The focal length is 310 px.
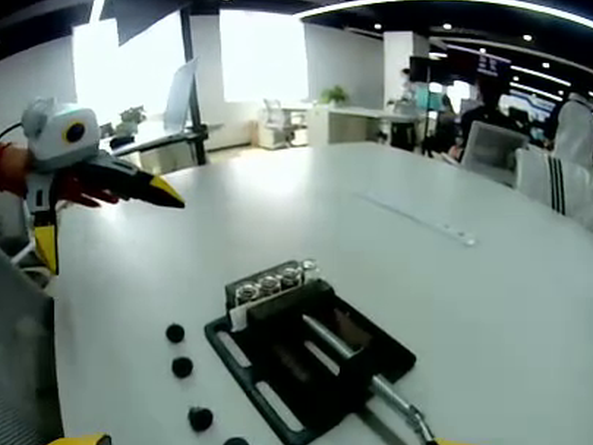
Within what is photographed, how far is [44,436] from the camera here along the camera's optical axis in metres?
0.150

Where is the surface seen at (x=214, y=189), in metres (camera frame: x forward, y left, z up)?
(0.677, 0.179, 0.078)

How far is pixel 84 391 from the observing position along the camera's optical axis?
0.639 ft

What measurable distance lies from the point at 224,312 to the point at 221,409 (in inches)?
4.58

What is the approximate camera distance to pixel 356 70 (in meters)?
5.677

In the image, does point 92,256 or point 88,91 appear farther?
point 88,91

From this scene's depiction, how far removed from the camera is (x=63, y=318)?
0.923ft

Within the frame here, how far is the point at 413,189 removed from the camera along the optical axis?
708 millimetres

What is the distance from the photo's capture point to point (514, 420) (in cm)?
17.5

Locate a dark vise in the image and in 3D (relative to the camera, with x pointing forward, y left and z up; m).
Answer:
[308,347], at (0.252, -0.012, -0.107)

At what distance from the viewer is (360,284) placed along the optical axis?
352 mm

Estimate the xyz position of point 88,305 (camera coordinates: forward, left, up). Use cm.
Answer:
(30.6, 25.2, -8.9)

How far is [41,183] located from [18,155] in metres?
0.061

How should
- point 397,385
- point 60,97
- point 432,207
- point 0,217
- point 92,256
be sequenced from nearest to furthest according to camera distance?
point 397,385 → point 92,256 → point 432,207 → point 0,217 → point 60,97

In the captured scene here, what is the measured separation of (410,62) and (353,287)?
4105 mm

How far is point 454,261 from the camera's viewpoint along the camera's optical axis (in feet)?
1.341

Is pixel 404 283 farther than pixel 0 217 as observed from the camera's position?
No

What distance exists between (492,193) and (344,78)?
5.558m
